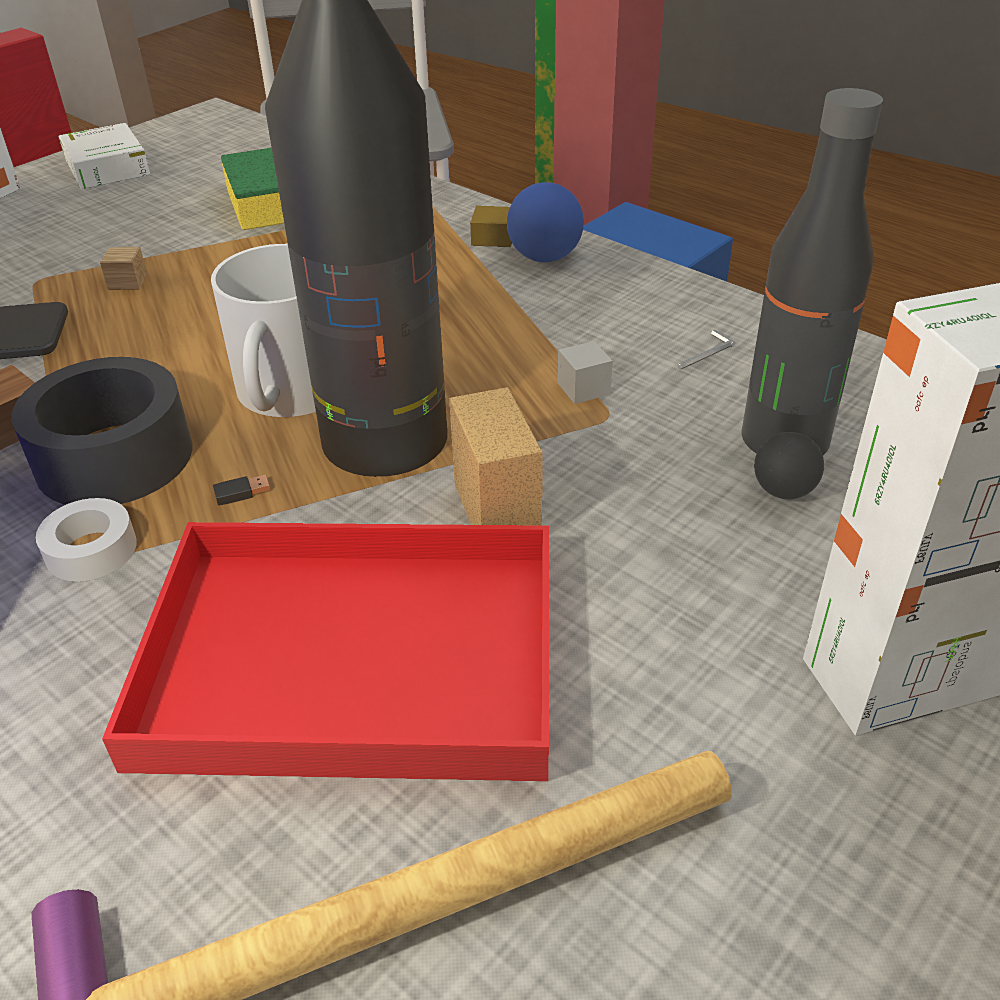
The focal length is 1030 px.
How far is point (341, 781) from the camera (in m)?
0.508
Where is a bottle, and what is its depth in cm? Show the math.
Position in the image: (816, 284)
Edges: (792, 431), (851, 88)
Apparent size = sqrt((851 - 792)^2 + (431 - 88)^2) = 348 px
True size: about 20.9 cm
Depth = focal length * true size / apparent size = 1030 * 20.9 / 348 = 61.9 cm
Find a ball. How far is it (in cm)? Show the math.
Position in the image: (545, 222)
Edges: (545, 183), (545, 261)
Apparent size = 261 - 183 = 78 px
True size: about 6.4 cm
Depth = focal length * true size / apparent size = 1030 * 6.4 / 78 = 84.5 cm
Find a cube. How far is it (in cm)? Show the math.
Position in the image: (123, 268)
Edges: (102, 268), (145, 268)
Apparent size = 145 - 102 = 43 px
True size: about 3.5 cm
Depth = focal length * true size / apparent size = 1030 * 3.5 / 43 = 83.8 cm
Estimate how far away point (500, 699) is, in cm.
54.0
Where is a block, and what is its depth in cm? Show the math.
Position in the image: (490, 226)
Edges: (491, 206), (491, 245)
Apparent size = 245 - 206 = 39 px
True size: about 3.7 cm
Depth = focal length * true size / apparent size = 1030 * 3.7 / 39 = 97.7 cm
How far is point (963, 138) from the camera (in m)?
3.237
